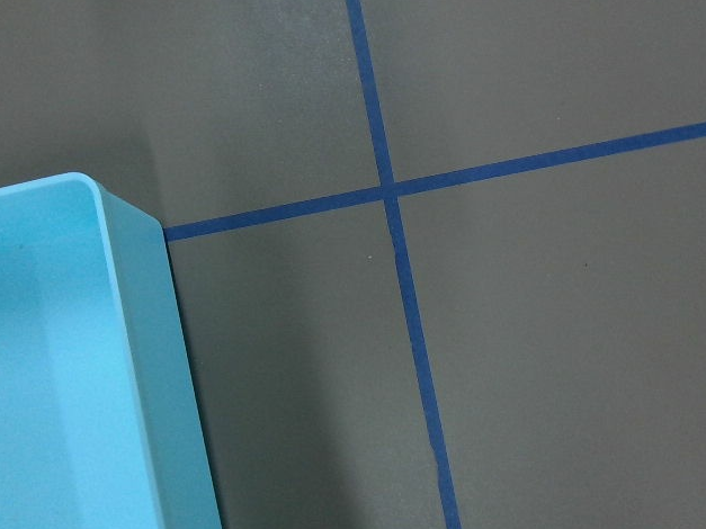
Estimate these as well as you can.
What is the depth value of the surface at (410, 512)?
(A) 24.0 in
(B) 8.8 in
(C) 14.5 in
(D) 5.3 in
(C) 14.5 in
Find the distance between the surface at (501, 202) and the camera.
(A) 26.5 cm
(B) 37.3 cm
(B) 37.3 cm
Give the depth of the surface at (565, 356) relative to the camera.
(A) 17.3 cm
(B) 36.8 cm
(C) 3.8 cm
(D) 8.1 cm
(B) 36.8 cm
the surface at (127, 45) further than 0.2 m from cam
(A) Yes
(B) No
(A) Yes
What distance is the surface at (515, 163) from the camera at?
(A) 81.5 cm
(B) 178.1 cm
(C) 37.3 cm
(C) 37.3 cm
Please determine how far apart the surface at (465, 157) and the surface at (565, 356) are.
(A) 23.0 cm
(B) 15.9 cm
(B) 15.9 cm
